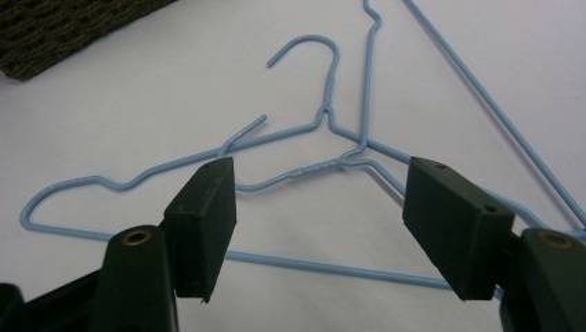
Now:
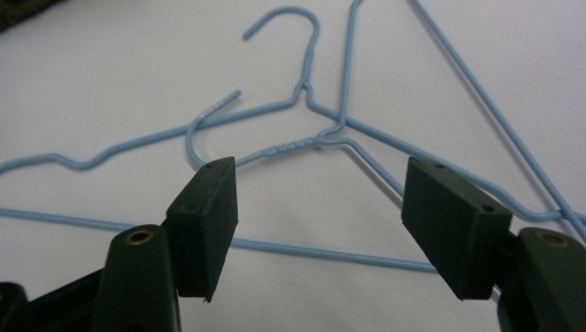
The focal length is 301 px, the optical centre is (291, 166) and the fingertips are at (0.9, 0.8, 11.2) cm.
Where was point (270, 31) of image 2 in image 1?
[292, 58]
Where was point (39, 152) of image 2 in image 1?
[84, 175]
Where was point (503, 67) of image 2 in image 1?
[518, 86]
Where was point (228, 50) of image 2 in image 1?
[254, 77]
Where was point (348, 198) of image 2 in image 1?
[371, 217]
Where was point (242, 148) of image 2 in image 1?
[269, 170]
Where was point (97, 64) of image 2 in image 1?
[133, 92]
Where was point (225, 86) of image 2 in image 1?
[252, 112]
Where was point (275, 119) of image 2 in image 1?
[299, 142]
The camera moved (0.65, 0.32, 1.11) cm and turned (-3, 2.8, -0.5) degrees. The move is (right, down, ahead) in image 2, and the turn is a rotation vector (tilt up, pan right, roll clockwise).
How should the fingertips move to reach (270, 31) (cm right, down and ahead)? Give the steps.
Match in image 1: (292, 58)
Lens distortion: small
Without the rotation = (292, 58) rotated by (3, -2.8, 0.5) degrees = (278, 40)
Parallax in y = 40 - 31 = 9 px, too small to triangulate
Depth by eye ≈ 24.1 cm
Right of the camera = (x - centre x) × depth / focal length = (270 - 291) × 24.1 / 301 = -1.7 cm
Down from the camera = (y - centre y) × depth / focal length = (31 - 166) × 24.1 / 301 = -10.8 cm
From the fingertips = (right, down, depth) - fingertips = (-1.7, -10.8, 24.1) - (0.9, 0.8, 11.2) = (-2.6, -11.6, 12.9) cm
Between the fingers? no
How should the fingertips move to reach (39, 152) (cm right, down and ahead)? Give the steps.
Match in image 1: (84, 175)
Lens distortion: small
Without the rotation = (84, 175) rotated by (3, -2.8, 0.5) degrees = (62, 157)
Parallax in x = 62 - 39 = 23 px
Pixels from centre = 62 - 291 = -229 px
Depth = (focal length × move right - pixels from centre × move ahead) / parallax = (301 × 0.65 - (-229) × 1.11) / 23 = (195.65 - (-254.19)) / 23 = 449.84 / 23 = 19.6 cm
Right of the camera ≈ -16.6 cm
Down from the camera ≈ -0.9 cm
From the fingertips = (right, down, depth) - fingertips = (-16.6, -0.9, 19.6) - (0.9, 0.8, 11.2) = (-17.5, -1.7, 8.4) cm
Between the fingers? no
